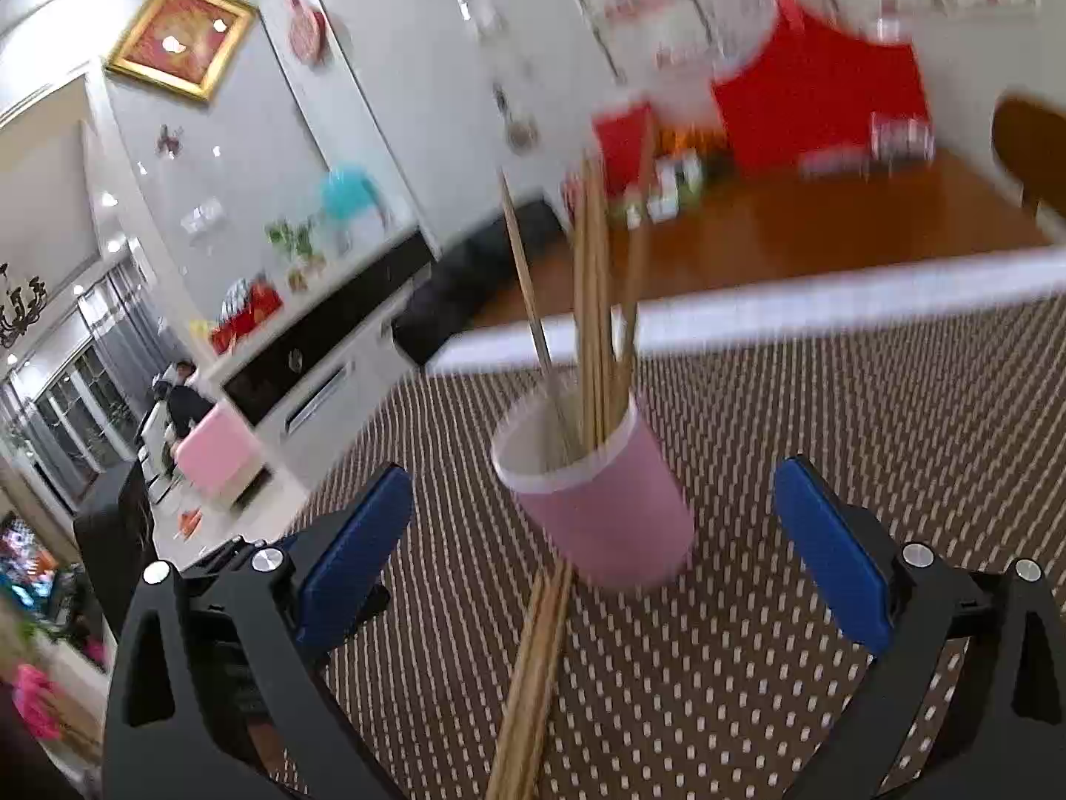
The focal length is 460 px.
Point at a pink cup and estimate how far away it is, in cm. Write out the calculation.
Pixel: (614, 512)
Edges: (535, 521), (661, 452)
Span in pixels = sqrt((661 - 535)^2 + (521 - 452)^2) = 144 px
Physical span: about 7.1 cm
Distance from the camera = focal length * physical span / span in pixels = 460 * 7.1 / 144 = 22.7 cm
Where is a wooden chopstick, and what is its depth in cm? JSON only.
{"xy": [553, 388], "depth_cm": 25.8}
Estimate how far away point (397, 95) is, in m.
1.23
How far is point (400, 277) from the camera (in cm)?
141.4
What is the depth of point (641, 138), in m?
0.93
